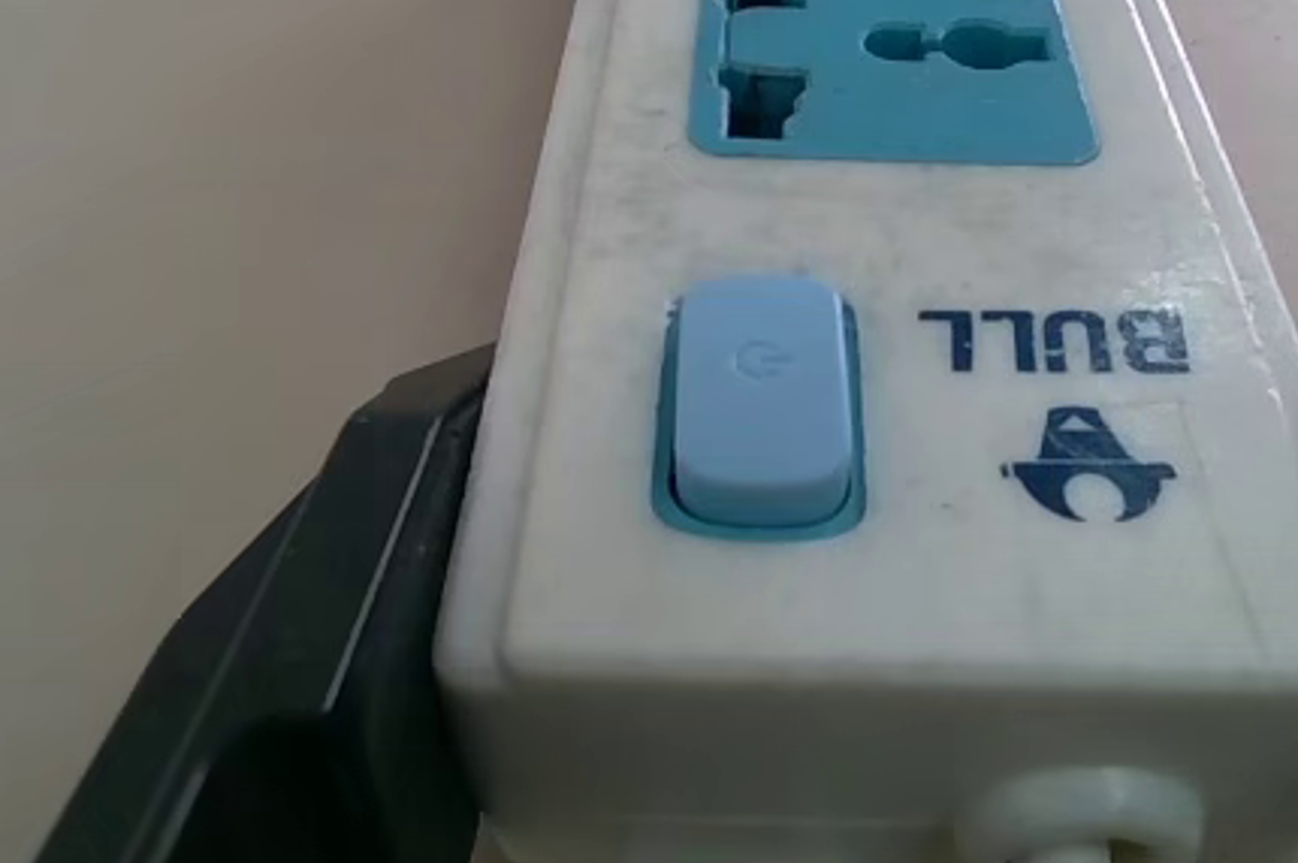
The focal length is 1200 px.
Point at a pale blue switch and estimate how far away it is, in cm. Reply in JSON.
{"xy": [765, 387], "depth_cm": 7.3}
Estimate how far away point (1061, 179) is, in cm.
9.1
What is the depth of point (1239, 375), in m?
0.077
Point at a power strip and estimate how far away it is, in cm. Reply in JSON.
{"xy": [919, 535], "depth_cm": 6.9}
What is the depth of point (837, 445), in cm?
7.1
